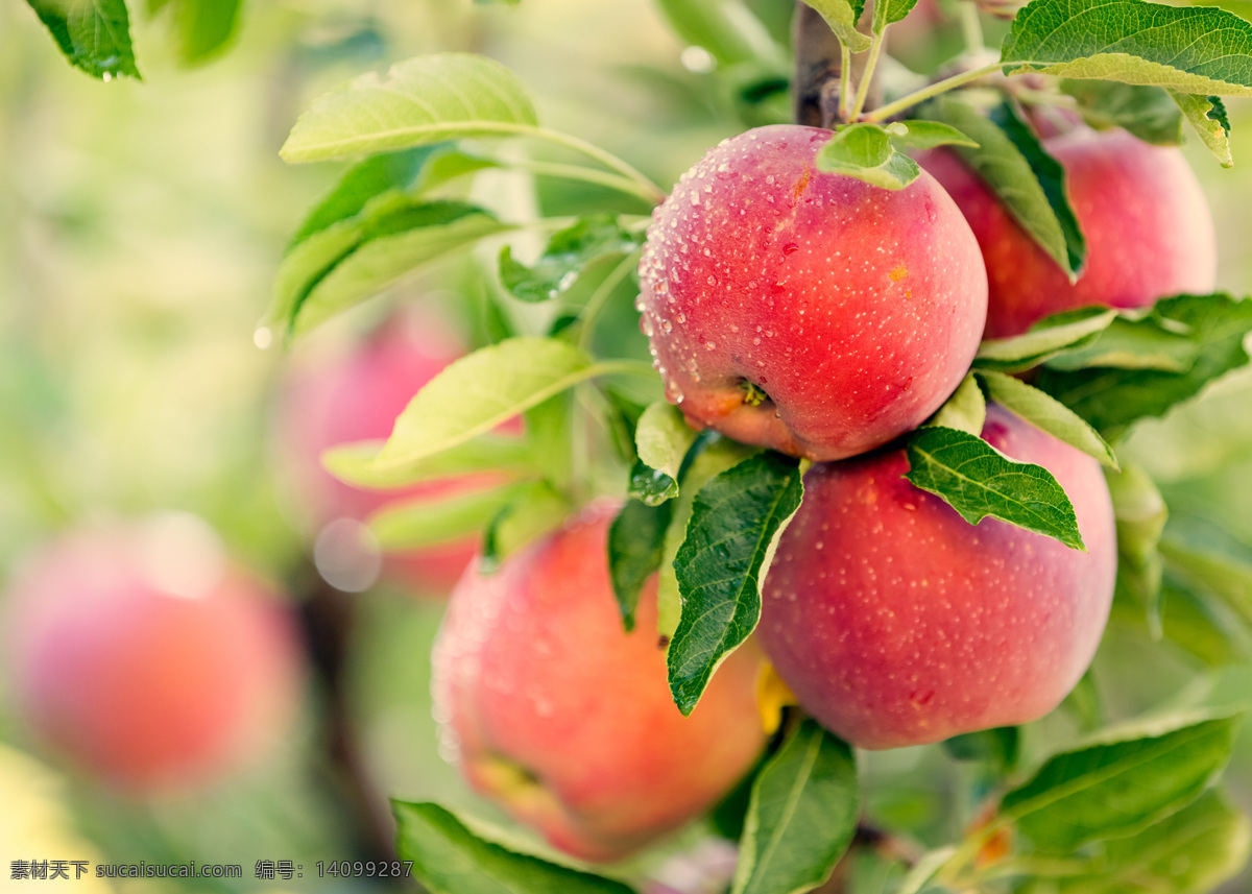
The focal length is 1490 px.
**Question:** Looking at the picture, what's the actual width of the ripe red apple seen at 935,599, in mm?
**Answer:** 78 millimeters

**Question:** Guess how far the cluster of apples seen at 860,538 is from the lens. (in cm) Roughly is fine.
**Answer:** 31 centimeters

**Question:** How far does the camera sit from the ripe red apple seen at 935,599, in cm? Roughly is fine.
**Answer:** 31 centimeters

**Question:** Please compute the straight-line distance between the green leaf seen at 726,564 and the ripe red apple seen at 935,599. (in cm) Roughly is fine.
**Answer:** 5 centimeters

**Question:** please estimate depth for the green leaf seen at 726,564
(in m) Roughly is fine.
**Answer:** 0.30 meters

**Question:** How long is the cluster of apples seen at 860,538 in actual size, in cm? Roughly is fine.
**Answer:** 19 centimeters

